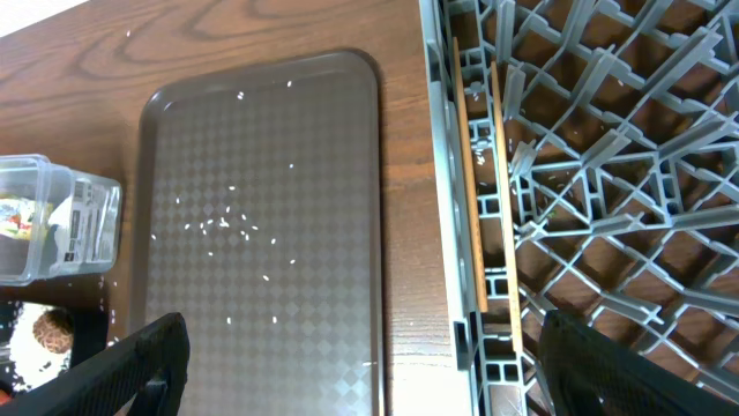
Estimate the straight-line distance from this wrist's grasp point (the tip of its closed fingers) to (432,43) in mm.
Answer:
228

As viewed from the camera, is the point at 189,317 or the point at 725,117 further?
the point at 189,317

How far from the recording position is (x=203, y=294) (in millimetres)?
408

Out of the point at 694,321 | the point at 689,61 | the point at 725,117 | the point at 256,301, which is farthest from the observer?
the point at 256,301

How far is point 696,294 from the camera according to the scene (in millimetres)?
258

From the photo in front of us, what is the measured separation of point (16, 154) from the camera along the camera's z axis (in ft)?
1.765

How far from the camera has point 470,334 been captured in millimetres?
257

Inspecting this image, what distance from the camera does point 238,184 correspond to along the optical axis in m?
0.411

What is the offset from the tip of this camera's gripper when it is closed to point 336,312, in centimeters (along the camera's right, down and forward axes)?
(-2.8, 6.7, 26.4)

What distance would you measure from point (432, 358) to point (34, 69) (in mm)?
680

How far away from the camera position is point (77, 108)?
0.511 m

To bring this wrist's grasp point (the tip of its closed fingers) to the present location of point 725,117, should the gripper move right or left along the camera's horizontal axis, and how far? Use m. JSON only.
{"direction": "right", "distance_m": 0.202}

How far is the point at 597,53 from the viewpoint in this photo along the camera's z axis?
235 mm

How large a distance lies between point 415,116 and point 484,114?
0.066 metres

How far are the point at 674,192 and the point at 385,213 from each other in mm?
228

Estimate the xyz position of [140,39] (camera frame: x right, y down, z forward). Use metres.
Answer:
(-0.297, -0.219, 0.489)

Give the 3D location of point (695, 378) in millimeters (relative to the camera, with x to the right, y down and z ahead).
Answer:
(233, 122, 263)

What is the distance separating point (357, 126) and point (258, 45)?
0.165m

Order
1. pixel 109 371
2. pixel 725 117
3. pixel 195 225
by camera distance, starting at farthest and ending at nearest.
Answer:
pixel 195 225
pixel 725 117
pixel 109 371

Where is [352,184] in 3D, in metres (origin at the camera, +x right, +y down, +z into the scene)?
(-0.013, -0.021, 0.369)

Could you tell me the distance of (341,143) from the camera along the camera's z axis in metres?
0.378

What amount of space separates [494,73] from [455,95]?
0.162ft

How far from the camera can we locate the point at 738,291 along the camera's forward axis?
0.869 ft

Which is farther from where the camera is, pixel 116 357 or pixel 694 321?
pixel 694 321

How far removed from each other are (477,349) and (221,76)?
1.287ft

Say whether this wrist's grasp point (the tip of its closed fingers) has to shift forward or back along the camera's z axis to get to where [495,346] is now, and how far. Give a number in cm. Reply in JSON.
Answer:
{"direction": "forward", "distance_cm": 21.2}

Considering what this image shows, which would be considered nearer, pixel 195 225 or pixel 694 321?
pixel 694 321
